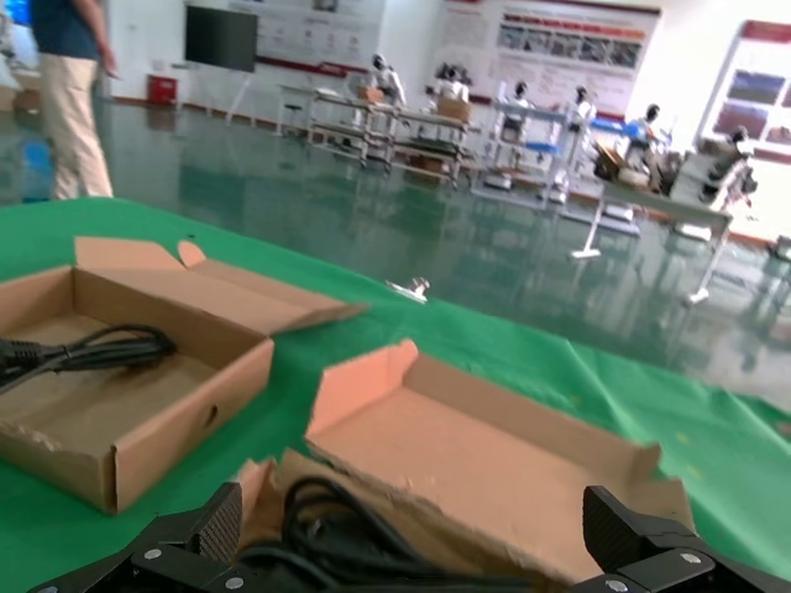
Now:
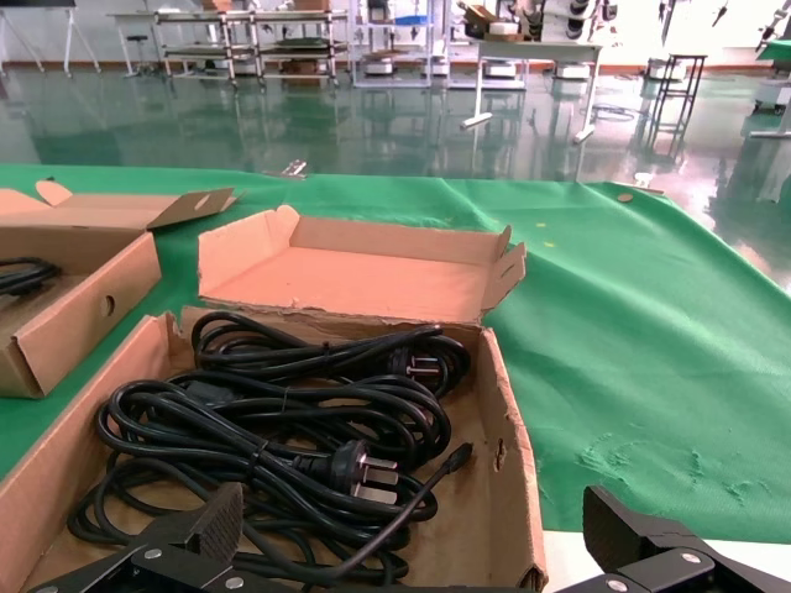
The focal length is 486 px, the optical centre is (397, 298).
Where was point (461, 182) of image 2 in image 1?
[589, 353]
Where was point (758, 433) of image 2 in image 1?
out of view
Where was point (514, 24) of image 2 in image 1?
[645, 175]
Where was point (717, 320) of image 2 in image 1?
out of view
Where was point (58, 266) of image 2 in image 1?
[174, 343]
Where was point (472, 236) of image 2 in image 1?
[610, 441]
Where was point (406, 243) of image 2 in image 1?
[529, 424]
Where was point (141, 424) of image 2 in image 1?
out of view
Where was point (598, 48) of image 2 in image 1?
[730, 218]
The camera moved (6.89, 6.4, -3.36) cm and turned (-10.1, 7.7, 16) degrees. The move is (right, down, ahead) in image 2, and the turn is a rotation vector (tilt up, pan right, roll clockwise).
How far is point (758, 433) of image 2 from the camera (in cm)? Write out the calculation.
Match in image 1: out of view, so can't triangulate
Depth ≈ 30.2 cm
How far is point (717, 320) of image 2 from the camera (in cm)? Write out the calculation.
Match in image 1: out of view, so can't triangulate
Depth ≈ 40.1 cm
